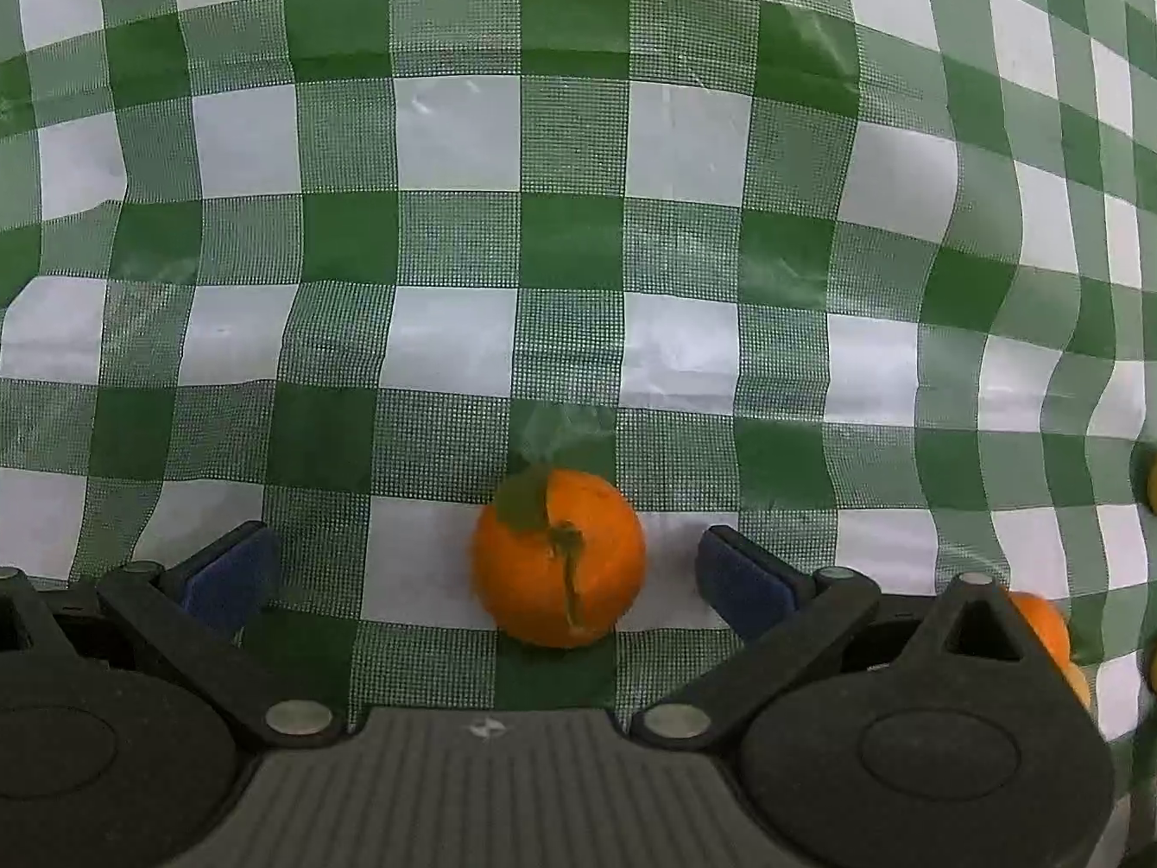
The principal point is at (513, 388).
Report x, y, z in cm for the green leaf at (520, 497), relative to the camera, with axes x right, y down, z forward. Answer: (0.6, 2.6, 13.3)
